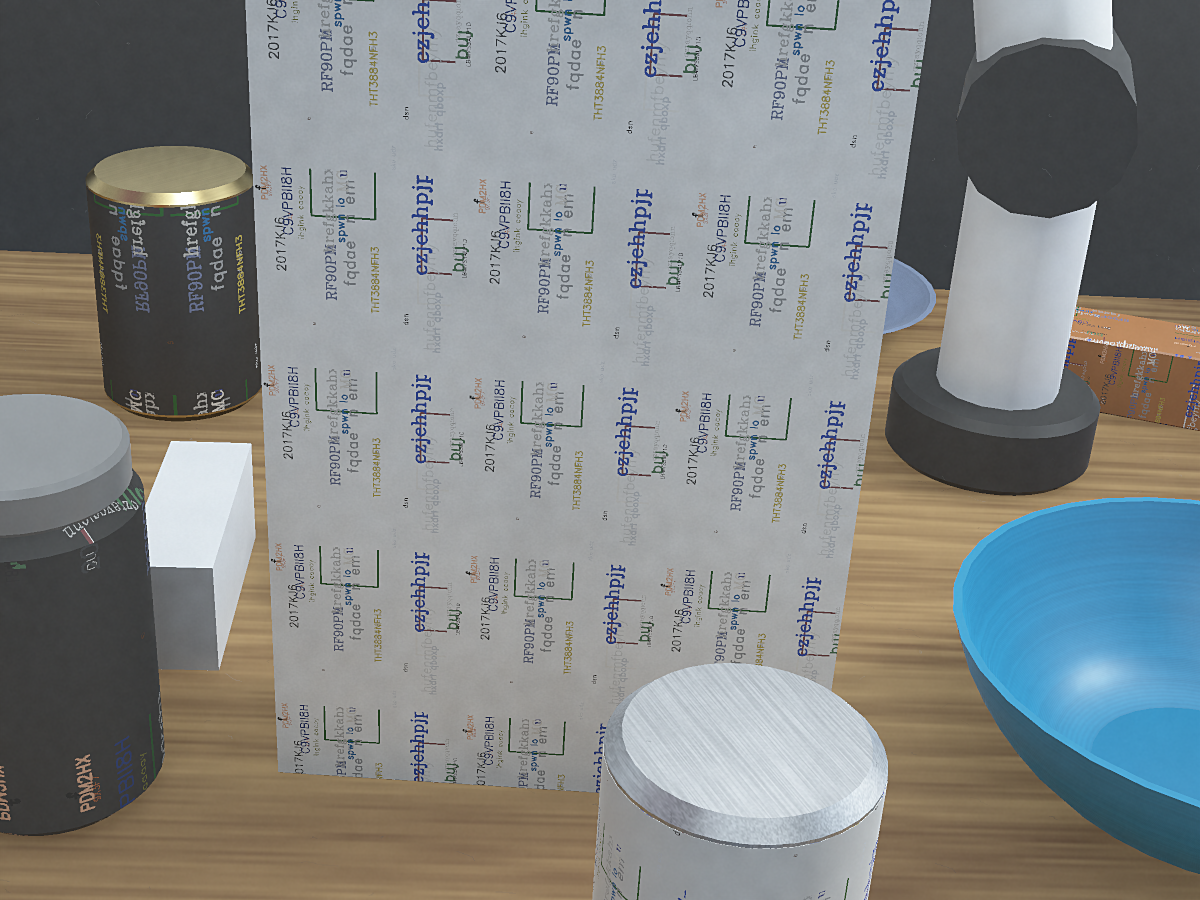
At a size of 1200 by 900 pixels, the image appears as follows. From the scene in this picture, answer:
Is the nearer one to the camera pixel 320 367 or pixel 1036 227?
pixel 320 367

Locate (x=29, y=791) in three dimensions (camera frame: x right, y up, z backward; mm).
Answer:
(-172, -103, -509)

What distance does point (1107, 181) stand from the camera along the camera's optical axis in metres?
0.687

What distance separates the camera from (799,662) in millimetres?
530

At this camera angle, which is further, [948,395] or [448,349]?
[948,395]

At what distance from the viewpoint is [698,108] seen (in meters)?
0.449

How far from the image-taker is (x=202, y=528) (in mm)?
610

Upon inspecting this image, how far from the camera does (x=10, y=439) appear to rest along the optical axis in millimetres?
493

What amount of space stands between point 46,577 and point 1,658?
0.030m

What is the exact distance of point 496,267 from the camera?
18.58 inches

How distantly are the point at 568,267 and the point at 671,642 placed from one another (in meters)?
0.129

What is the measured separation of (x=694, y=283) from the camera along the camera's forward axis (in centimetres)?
47.2

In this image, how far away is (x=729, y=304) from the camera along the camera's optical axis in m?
0.475

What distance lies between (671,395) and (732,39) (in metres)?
0.104

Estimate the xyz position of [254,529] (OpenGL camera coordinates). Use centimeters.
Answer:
(-14.1, -3.2, -68.6)

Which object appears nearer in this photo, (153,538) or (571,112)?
(571,112)

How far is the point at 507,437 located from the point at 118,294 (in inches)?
12.59
